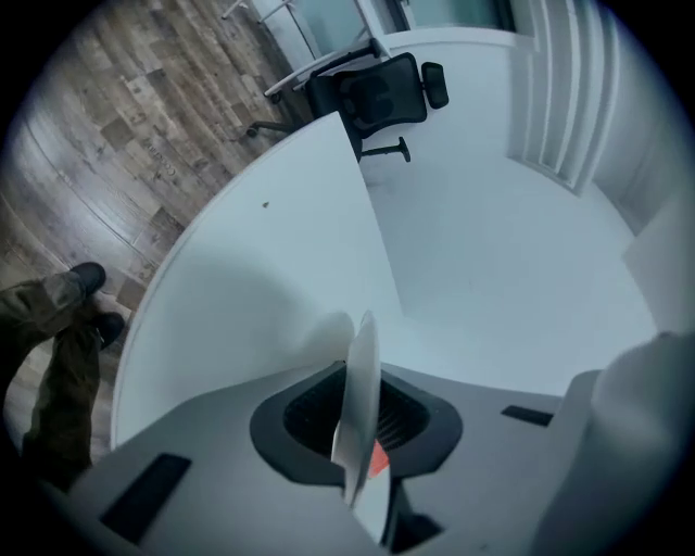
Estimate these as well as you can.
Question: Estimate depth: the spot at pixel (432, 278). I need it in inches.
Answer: Around 24.6 in.

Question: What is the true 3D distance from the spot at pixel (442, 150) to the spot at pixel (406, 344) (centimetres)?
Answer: Looks like 149.2 cm.

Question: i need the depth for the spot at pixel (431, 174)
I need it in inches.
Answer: Roughly 39.4 in.

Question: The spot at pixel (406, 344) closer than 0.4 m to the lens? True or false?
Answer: false

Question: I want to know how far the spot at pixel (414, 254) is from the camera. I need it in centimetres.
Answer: Close to 71.6 cm.

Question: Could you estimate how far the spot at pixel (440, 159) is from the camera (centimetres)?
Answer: 107.9 cm.

